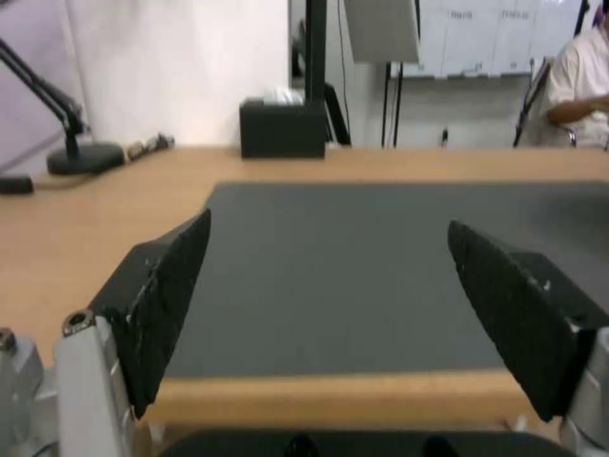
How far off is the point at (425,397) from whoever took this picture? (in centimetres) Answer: Approx. 25.4 cm.
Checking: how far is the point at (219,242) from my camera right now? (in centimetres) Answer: Approx. 43.3 cm.
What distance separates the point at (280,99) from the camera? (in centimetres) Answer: Approx. 76.3 cm.
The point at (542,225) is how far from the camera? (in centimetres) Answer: Approx. 47.9 cm.
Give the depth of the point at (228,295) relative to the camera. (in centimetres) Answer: Approx. 34.2 cm.
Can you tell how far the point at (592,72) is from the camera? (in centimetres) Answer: Approx. 173.9 cm.
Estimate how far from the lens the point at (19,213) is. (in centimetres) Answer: Approx. 51.3 cm.
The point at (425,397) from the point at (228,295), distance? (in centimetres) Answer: Approx. 21.0 cm.
